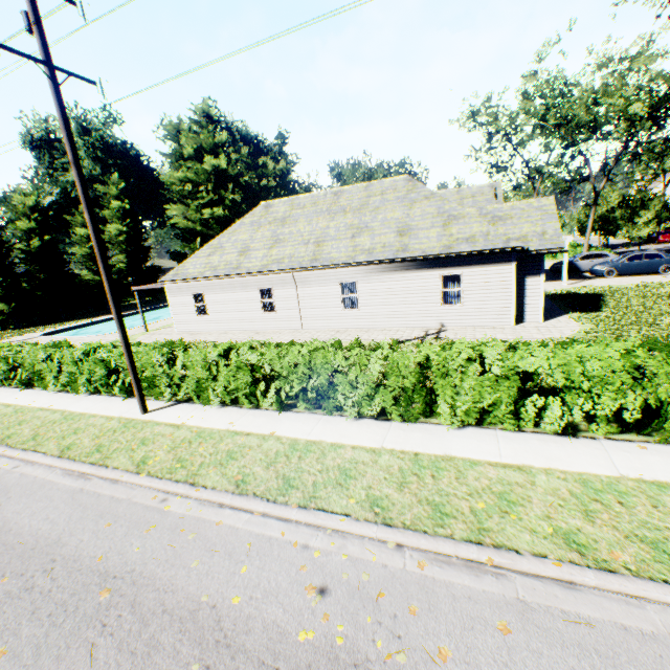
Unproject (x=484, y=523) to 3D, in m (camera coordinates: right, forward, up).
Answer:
(2.16, 4.86, -2.74)

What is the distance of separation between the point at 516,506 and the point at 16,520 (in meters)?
8.79

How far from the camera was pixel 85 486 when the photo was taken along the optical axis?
23.0 feet

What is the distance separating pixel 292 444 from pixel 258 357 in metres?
2.69

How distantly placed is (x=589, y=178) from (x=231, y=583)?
38.7 metres

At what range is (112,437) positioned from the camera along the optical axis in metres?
8.76

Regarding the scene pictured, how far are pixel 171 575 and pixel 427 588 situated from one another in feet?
11.6

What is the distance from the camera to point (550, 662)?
333 centimetres

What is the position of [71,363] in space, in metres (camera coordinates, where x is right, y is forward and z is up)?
(-9.43, 12.00, -1.03)

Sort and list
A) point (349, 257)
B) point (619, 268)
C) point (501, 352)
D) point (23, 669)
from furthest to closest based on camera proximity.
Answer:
point (619, 268) → point (349, 257) → point (501, 352) → point (23, 669)

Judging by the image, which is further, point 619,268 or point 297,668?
point 619,268

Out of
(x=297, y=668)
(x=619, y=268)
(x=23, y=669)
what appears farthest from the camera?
(x=619, y=268)

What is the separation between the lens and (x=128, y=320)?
3612 cm

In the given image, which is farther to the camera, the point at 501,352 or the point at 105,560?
the point at 501,352

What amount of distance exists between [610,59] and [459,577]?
47213mm

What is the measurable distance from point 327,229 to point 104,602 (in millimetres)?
17503

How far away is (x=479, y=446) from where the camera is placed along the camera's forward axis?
261 inches

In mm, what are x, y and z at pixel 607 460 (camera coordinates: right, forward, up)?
(4773, 5863, -2190)

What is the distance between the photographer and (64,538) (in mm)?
5645

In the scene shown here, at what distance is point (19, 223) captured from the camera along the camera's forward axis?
3409 cm

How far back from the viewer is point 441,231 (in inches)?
623

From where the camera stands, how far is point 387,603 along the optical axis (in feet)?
13.3

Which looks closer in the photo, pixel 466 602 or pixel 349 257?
pixel 466 602
